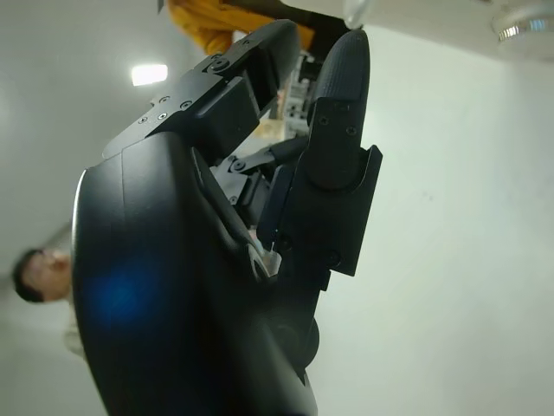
pixel x=416, y=81 camera depth ... 27.1 cm
camera depth of pixel x=382, y=95 ... 35.1 cm
pixel x=116, y=91 vs pixel x=408, y=383 closest ... Pixel x=408, y=383
measured depth of pixel x=530, y=155 ... 14.1 cm
camera range to pixel x=69, y=85 ... 193.3 cm
depth of pixel x=28, y=61 ... 168.6 cm
